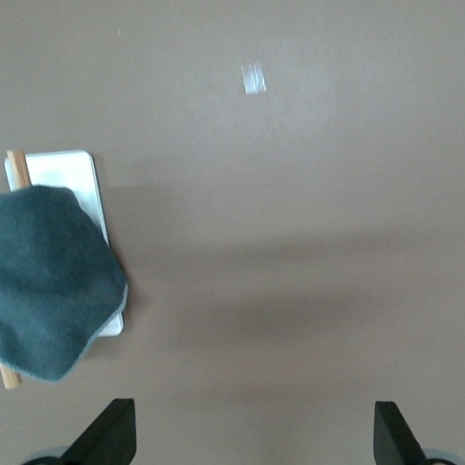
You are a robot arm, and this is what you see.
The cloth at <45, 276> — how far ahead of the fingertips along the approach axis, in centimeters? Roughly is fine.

26 centimeters.

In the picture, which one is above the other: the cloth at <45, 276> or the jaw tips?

The cloth at <45, 276>.

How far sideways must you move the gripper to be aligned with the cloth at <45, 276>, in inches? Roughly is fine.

Left 9 inches.

